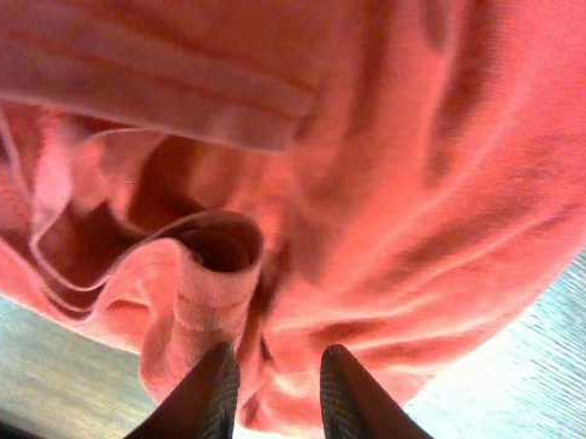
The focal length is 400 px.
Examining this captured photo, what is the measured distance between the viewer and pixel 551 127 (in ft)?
0.326

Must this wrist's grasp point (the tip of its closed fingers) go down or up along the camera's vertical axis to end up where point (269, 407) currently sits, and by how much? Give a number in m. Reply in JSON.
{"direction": "down", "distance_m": 0.036}

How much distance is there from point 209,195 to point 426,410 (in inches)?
5.87

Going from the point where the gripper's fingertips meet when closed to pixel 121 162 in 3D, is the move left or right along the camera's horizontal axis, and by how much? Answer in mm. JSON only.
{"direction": "left", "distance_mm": 46}

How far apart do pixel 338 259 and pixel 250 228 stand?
0.084 ft

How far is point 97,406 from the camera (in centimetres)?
22.5

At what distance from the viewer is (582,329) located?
15.2 cm

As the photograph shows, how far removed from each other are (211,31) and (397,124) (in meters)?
0.050

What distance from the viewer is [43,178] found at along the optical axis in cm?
11.7

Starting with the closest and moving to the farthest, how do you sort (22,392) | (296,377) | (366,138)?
(366,138) < (296,377) < (22,392)

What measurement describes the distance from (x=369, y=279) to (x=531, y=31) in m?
0.071

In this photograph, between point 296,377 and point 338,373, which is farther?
point 296,377

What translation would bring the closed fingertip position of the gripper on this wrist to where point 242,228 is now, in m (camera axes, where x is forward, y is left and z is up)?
(0.016, 0.010, 0.032)

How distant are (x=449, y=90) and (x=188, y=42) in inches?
2.47

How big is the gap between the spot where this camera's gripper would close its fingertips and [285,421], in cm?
7.0

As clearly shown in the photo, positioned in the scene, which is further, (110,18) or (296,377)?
(296,377)

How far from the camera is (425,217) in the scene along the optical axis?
0.349ft

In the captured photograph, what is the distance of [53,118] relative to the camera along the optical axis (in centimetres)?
10.8

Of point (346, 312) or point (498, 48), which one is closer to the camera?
point (498, 48)

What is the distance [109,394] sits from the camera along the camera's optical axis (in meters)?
0.217

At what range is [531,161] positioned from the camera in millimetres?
103

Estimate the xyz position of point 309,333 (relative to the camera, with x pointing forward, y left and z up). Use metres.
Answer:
(0.127, -0.005, -0.037)

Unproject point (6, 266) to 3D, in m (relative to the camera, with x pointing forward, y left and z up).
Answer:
(0.148, 0.111, -0.018)

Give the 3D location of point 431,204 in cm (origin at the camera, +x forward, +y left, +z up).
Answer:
(10.4, -3.6, 0.4)

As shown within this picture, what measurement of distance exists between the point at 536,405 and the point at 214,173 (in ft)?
0.566

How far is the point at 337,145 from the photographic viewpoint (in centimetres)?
10.3

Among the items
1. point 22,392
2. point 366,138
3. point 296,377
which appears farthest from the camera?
point 22,392
